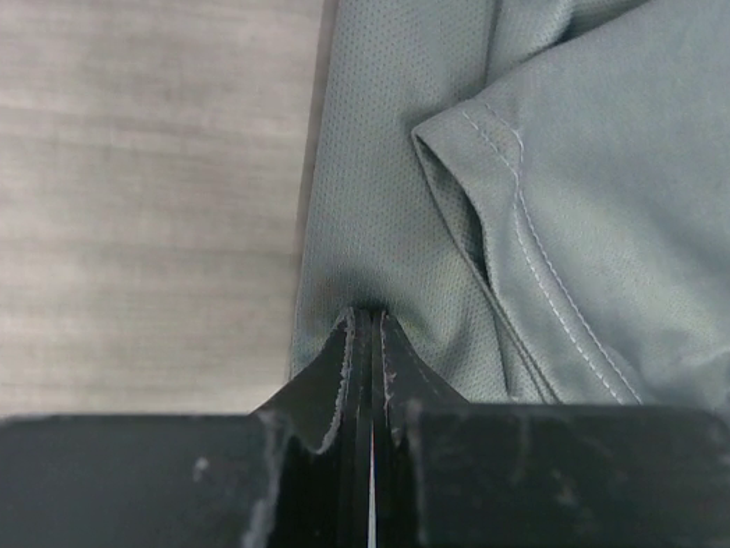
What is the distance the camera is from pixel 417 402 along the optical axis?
86mm

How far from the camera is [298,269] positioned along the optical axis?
0.480 ft

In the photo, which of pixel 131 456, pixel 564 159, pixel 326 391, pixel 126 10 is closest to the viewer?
pixel 131 456

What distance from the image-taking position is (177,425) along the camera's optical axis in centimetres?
3.4

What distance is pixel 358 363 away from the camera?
10.5cm

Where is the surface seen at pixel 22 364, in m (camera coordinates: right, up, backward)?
(-0.085, -0.022, -0.138)

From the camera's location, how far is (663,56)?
0.140 m

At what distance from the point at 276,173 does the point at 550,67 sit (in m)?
0.074

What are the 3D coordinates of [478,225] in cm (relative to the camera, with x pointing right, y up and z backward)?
(3.0, 1.3, -14.5)

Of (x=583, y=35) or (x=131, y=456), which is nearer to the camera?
(x=131, y=456)

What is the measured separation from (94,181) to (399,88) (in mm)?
76

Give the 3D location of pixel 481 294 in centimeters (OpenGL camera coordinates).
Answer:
(3.3, -0.6, -15.3)

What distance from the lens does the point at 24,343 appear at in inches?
5.39

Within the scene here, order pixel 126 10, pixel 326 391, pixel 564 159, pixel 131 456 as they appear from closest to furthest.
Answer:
pixel 131 456 → pixel 326 391 → pixel 126 10 → pixel 564 159

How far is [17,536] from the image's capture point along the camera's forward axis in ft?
0.101

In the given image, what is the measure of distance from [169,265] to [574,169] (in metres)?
0.109

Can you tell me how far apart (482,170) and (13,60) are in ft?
0.362

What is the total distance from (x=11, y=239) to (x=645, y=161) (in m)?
0.164

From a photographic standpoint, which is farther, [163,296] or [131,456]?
[163,296]

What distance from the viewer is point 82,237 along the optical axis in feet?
0.436

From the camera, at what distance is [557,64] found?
0.135 m

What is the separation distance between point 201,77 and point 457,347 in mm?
98

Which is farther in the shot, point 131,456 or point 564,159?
point 564,159
